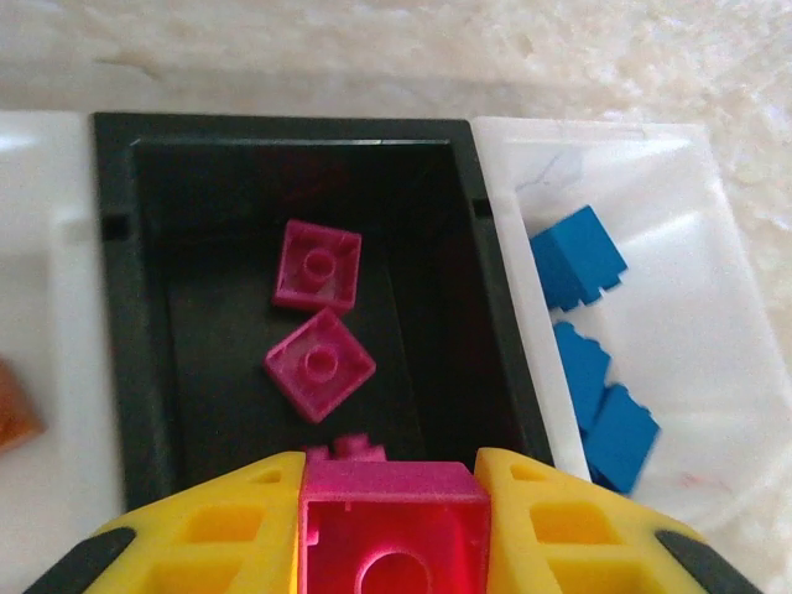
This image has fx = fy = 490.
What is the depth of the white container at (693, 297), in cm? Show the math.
Real size ≈ 18.7 cm
Opposite edges: (596, 122), (700, 530)
Size in the image = √((700 - 596)² + (530 - 122)²) = 421 px
Distance = focal length · real size / size in the image = 490 · 18.7 / 421 = 21.8 cm
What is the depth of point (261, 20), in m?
0.25
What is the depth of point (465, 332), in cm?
17.4
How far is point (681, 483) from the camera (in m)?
0.22
